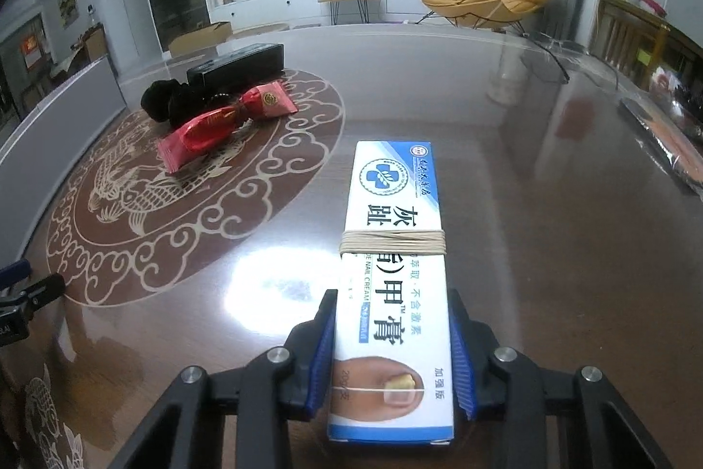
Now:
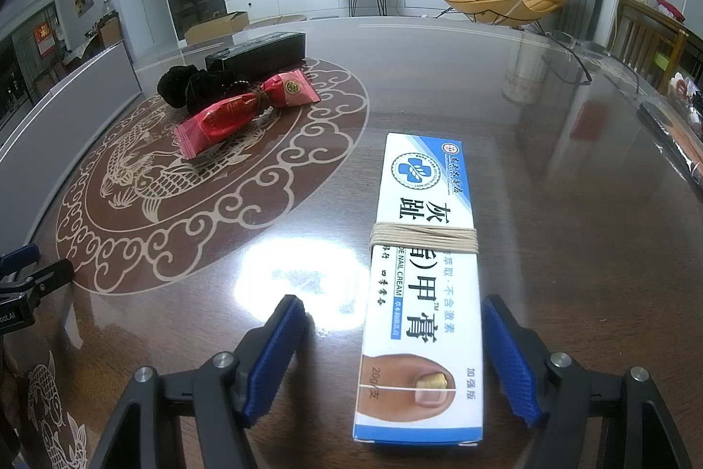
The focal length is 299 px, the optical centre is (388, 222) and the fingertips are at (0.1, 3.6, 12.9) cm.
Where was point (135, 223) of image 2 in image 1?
[122, 237]
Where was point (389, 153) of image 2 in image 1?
[358, 160]
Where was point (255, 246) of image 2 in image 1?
[235, 255]
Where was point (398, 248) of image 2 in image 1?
[365, 254]
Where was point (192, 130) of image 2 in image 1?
[174, 144]
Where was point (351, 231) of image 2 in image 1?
[327, 238]
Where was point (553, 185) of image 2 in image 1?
[539, 185]
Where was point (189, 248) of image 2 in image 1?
[174, 259]
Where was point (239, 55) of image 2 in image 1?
[219, 69]
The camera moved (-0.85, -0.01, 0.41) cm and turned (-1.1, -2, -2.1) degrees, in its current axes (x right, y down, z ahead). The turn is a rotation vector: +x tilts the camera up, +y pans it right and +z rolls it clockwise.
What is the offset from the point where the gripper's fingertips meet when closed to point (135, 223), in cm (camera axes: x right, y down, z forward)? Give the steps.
Same point in image 1: (122, 237)
Lens distortion: too large to triangulate
Depth by eye ≈ 15.3 cm
Right of the camera ≈ -17.7 cm
Down from the camera ≈ 0.1 cm
From the fingertips = (right, down, depth) - fingertips = (-17.7, 0.1, 15.3) - (0.1, 3.6, 12.9) = (-17.8, -3.5, 2.4) cm
Would the fingertips close on that exact spot? no
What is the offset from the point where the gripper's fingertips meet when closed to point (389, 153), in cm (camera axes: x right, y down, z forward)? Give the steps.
Same point in image 1: (358, 160)
Lens distortion: small
Without the rotation = (358, 160) rotated by (1.1, 2, 2.1) degrees = (371, 153)
Disparity in x = 371 - 389 = -18 px
Pixels from centre = 371 - 388 = -17 px
Depth = (focal length · move right - pixels from centre · move ahead) / disparity = (299 · (-0.85) - (-17) · 0.41) / (-18) = (-254.15 - (-6.97)) / (-18) = -247.18 / (-18) = 13.7 cm
Right of the camera = (x - centre x) · depth / focal length = (389 - 388) · 13.7 / 299 = 0.0 cm
Down from the camera = (y - centre y) · depth / focal length = (153 - 222) · 13.7 / 299 = -3.2 cm
From the fingertips = (right, down, depth) - fingertips = (0.0, -3.2, 13.7) - (0.1, 3.6, 12.9) = (-0.1, -6.8, 0.8) cm
Would the fingertips close on that exact spot? no
